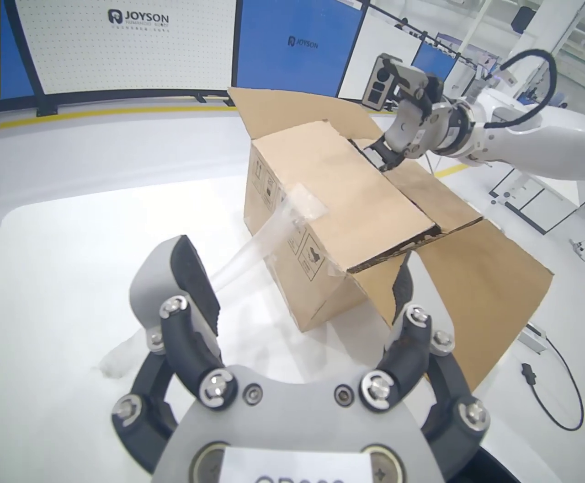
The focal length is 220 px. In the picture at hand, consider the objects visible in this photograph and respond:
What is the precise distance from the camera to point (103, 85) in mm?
1564

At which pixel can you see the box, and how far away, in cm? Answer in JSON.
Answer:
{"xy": [338, 206], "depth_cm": 24.3}

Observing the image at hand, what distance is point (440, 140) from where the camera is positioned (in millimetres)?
268

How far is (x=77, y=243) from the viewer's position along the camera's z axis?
310mm

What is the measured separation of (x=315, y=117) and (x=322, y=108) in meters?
0.044

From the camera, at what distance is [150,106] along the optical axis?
1.801m

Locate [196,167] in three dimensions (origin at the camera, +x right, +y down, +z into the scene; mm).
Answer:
(-683, -500, 1452)

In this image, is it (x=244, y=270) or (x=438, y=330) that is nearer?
(x=438, y=330)

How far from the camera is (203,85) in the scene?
192.6cm

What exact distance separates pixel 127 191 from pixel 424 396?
1.959ft

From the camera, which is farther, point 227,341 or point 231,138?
point 231,138

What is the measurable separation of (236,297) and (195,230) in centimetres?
14.8

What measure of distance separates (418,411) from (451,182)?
8.876 feet

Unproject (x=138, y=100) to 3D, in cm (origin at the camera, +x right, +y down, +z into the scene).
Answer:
(-139.6, -122.9, 181.3)

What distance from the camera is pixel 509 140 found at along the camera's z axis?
0.864 feet

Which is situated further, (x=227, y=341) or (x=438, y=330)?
(x=227, y=341)

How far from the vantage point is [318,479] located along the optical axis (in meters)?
0.043

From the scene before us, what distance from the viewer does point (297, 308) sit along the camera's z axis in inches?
11.63
